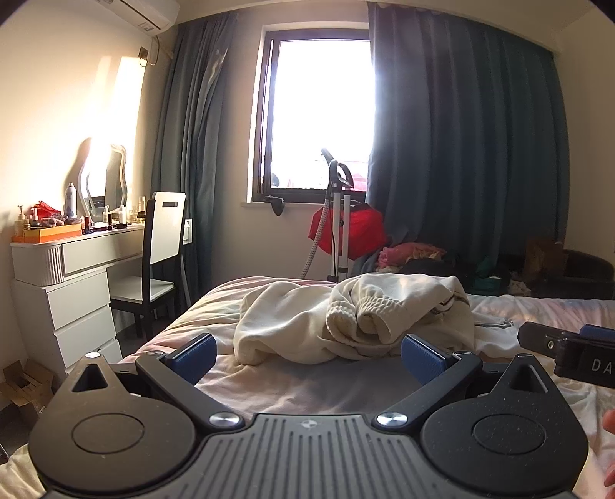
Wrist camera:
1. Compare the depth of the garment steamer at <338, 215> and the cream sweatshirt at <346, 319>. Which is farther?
the garment steamer
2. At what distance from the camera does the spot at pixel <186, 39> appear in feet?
roughly 5.8ft
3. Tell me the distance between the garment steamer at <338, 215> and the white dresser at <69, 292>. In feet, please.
roughly 4.3ft
